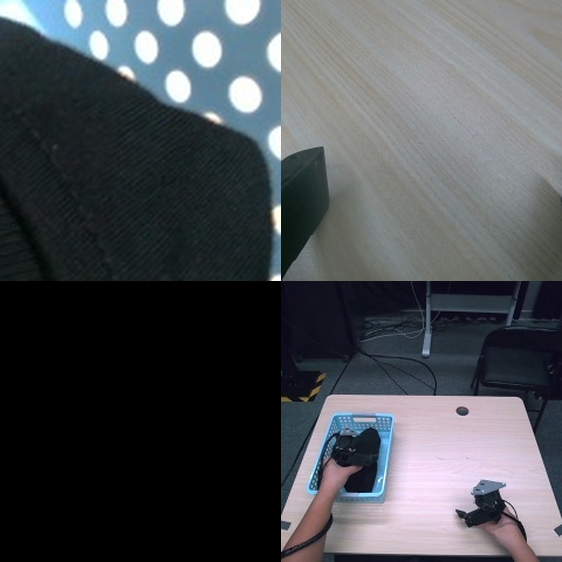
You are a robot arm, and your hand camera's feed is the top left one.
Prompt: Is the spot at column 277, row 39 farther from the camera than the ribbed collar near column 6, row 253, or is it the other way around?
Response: The spot at column 277, row 39.

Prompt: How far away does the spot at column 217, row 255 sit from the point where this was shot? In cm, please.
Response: ~7.8 cm.

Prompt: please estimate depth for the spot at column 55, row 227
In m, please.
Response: ~0.064 m.

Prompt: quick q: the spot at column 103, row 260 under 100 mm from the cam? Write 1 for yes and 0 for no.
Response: 1

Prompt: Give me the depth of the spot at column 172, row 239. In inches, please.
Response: ~2.9 in.

